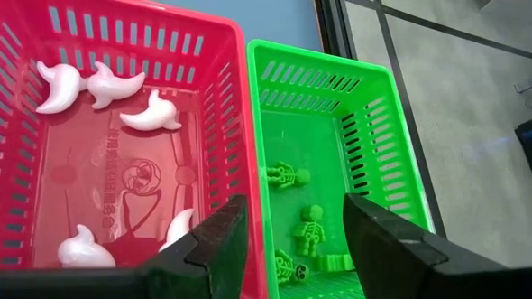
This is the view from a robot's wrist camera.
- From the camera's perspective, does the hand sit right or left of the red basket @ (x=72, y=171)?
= right
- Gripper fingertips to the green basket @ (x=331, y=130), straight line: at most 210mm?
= yes
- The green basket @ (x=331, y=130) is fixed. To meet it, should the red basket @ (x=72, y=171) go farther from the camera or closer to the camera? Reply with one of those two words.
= farther
